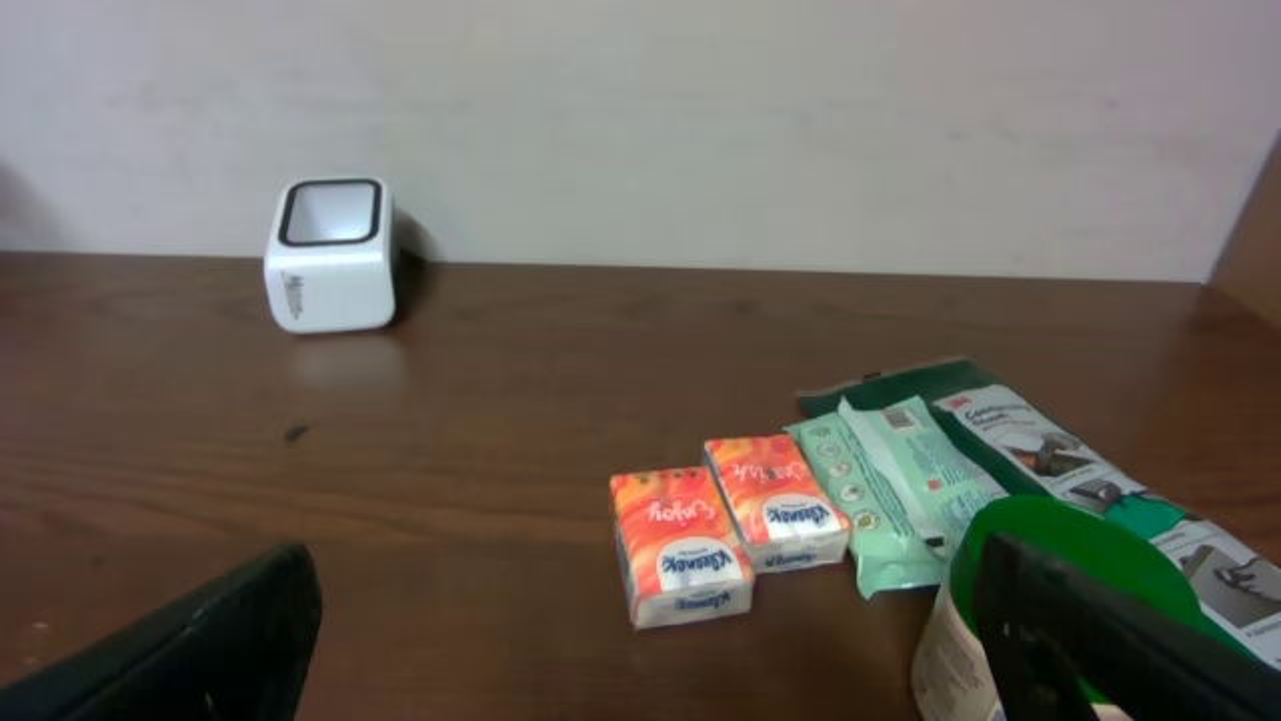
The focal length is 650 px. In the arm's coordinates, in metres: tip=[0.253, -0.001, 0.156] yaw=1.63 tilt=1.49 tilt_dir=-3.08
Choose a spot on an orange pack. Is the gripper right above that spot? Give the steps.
Orange pack: pixel (683, 559)
Where the gripper would land: below the image
Offset right in the image ≈ 0.021 m
Offset up in the image ≈ 0.137 m
Image right, in the arm's axes = (cos(yaw), sin(yaw)) = (cos(1.63), sin(1.63)) = (-0.059, 0.998)
Image up, in the arm's axes = (-sin(yaw), cos(yaw)) = (-0.998, -0.059)
Move = offset right × image right + offset up × image up = 0.021 × (-0.059, 0.998) + 0.137 × (-0.998, -0.059) = (-0.138, 0.013) m
Target = tip + move = (0.253, -0.001) + (-0.138, 0.013) = (0.115, 0.012) m
Length of the move = √((-0.138)² + 0.013²) = 0.139 m
Lined up (within 0.02 m)? 0.139 ≥ 0.02, so no
